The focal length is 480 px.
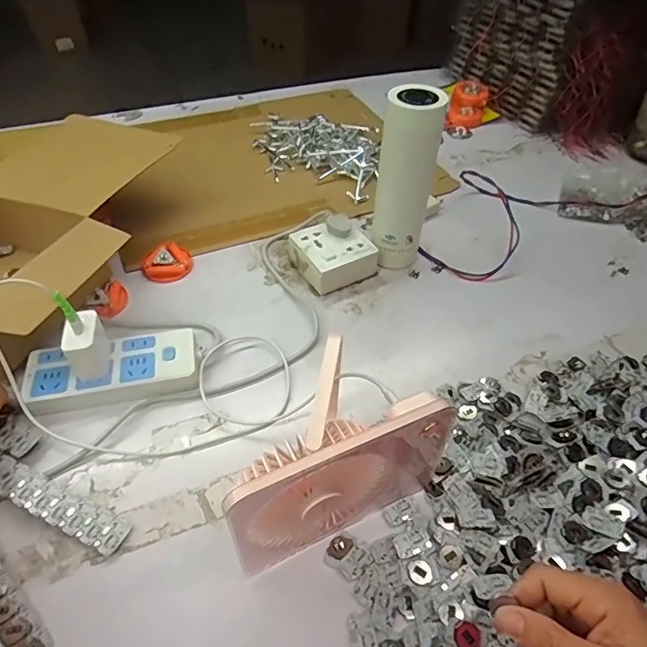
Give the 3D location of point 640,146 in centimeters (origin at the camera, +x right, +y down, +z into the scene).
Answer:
(56.3, -31.5, 85.2)

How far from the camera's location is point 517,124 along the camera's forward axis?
95.8 cm

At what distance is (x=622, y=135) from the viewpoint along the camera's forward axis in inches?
35.76

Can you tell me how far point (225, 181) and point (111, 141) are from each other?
18.3cm

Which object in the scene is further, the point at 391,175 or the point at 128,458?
the point at 391,175

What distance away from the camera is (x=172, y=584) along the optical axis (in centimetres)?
37.5

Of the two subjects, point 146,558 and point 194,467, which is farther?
point 194,467

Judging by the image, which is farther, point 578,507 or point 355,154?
point 355,154

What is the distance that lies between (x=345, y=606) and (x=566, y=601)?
0.154 m

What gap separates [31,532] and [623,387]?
0.570 meters

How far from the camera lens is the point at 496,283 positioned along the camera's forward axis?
0.617 m

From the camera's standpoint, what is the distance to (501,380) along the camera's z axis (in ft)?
1.704

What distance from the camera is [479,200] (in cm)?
72.8

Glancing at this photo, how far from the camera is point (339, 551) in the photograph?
39.1 cm

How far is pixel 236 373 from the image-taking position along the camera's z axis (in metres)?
0.524

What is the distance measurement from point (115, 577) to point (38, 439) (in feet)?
0.517

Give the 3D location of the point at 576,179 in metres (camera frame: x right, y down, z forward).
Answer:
(0.408, -0.232, 0.774)

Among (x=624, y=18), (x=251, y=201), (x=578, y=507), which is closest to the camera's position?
(x=578, y=507)

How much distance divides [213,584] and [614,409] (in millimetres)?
397

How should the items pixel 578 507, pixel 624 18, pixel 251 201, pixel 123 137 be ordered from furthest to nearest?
pixel 624 18, pixel 251 201, pixel 123 137, pixel 578 507

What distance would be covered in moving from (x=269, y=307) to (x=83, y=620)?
0.355 m

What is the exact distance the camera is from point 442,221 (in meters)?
0.721

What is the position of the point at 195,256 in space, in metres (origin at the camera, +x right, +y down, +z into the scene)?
(-0.175, -0.092, 0.650)
